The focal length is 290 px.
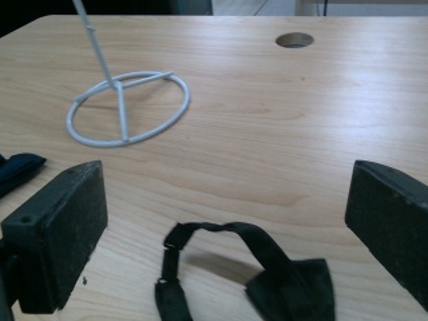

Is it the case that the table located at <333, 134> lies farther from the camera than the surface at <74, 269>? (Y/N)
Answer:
Y
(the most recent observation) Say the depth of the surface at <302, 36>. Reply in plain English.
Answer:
The depth at the surface at <302, 36> is 39.5 cm.
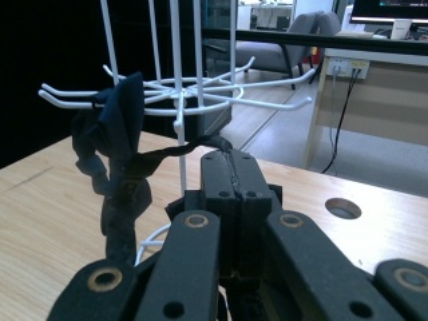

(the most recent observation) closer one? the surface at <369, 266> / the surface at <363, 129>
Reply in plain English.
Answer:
Out of the surface at <369, 266> and the surface at <363, 129>, closest to the camera is the surface at <369, 266>.
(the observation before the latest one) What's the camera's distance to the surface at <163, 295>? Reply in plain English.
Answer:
The surface at <163, 295> sits 16.8 cm from the camera.
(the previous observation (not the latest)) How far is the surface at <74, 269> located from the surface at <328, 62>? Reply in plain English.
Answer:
The distance of the surface at <74, 269> from the surface at <328, 62> is about 34.7 cm.
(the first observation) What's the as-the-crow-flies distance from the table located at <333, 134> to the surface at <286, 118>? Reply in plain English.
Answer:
Measured point to point, the table located at <333, 134> and the surface at <286, 118> are 4.4 cm apart.
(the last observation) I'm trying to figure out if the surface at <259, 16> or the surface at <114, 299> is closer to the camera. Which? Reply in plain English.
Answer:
Comparing how far the surface at <259, 16> and the surface at <114, 299> are from the camera, the nearer is the surface at <114, 299>.
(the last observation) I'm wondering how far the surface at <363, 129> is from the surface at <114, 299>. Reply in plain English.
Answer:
From the surface at <114, 299> to the surface at <363, 129> it is 159.0 cm.
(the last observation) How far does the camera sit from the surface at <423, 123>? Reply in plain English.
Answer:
Measured from the camera, the surface at <423, 123> is 133.1 cm away.
